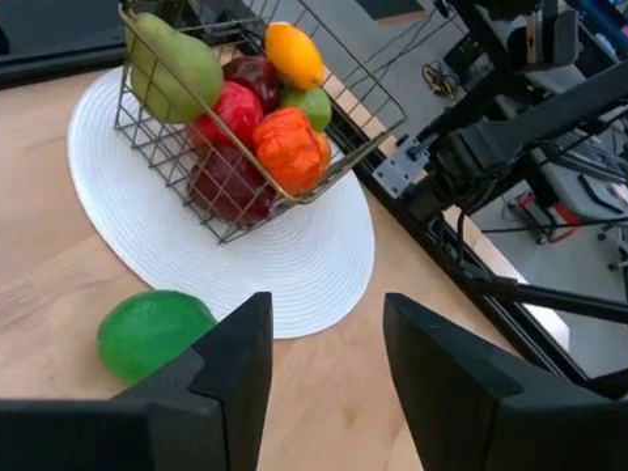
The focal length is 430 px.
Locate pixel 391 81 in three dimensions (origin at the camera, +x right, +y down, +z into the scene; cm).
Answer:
(55.5, -110.7, 309.8)

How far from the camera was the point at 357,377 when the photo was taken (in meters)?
0.430

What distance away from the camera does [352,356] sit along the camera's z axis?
1.443 feet

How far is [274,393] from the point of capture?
0.365 m

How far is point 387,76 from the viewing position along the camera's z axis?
10.148 feet

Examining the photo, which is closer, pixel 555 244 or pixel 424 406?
pixel 424 406

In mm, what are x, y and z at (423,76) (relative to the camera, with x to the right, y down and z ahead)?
(876, -1284, 3487)

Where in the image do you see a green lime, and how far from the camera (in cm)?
(155,332), 27.2 cm

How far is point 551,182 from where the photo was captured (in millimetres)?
962

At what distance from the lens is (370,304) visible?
49.8cm

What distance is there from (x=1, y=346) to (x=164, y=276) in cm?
12.7

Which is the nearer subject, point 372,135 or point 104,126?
point 104,126

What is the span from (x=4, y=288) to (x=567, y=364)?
720 mm

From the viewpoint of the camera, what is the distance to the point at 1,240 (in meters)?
0.296

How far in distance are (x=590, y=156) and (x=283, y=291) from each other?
1082 mm

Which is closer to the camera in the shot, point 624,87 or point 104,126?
point 104,126

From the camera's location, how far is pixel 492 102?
1080 mm

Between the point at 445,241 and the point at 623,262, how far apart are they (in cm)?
396.2
